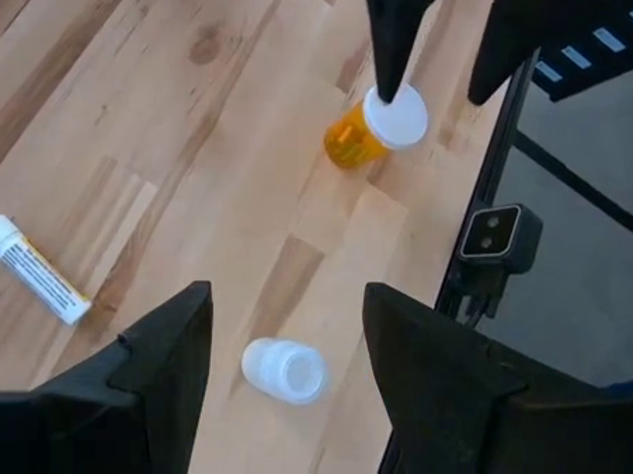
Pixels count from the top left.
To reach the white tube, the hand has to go left.
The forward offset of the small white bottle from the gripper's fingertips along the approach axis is 4.2 inches.
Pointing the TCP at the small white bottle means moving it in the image down.
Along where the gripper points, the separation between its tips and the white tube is 5.2 inches.
